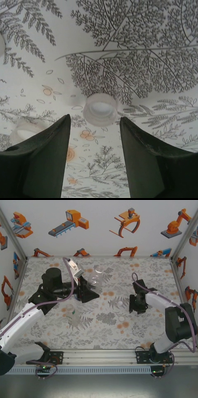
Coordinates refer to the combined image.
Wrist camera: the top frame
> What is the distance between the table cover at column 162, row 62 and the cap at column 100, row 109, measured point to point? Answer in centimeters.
6.5
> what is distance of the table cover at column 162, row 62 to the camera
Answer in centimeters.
12.6
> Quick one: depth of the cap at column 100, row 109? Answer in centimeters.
14.8
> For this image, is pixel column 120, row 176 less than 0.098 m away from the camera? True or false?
False
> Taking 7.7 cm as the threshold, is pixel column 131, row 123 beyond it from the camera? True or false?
True
